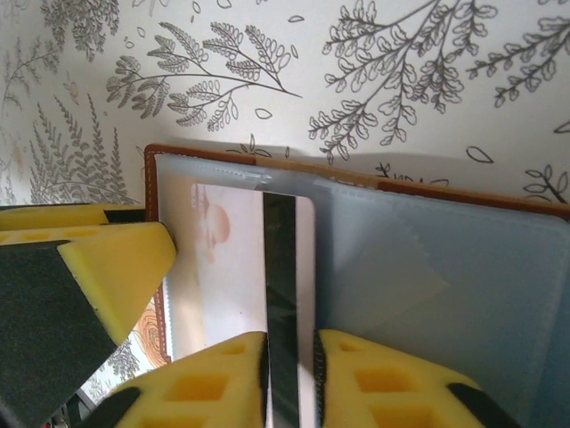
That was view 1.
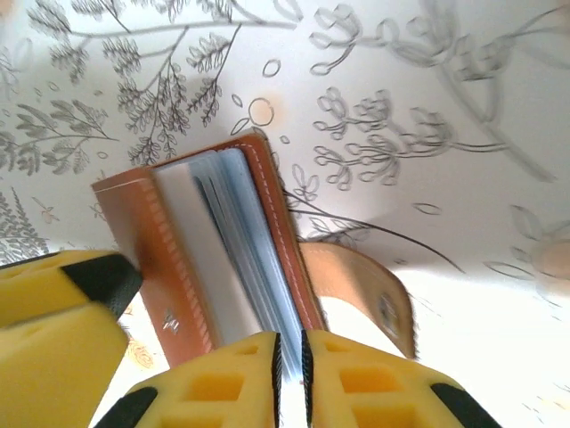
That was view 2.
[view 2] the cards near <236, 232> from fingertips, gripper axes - left: 19 mm, up: 15 mm and forward: 37 mm
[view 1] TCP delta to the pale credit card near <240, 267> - left: 16 mm, up: 10 mm and forward: 22 mm
